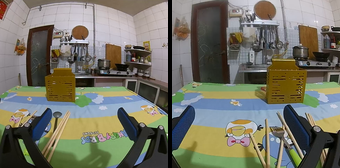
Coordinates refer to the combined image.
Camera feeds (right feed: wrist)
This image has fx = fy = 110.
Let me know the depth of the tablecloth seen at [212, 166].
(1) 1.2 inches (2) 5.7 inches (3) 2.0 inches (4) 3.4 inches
(2) 5.7 inches
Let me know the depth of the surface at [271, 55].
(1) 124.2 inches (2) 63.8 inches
(2) 63.8 inches
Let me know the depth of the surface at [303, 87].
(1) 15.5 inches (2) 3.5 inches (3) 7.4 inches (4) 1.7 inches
(1) 15.5 inches
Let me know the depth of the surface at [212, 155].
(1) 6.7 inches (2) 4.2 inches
(1) 6.7 inches
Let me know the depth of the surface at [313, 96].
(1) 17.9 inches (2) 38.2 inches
(1) 17.9 inches
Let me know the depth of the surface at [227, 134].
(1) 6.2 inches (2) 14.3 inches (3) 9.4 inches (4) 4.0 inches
(3) 9.4 inches
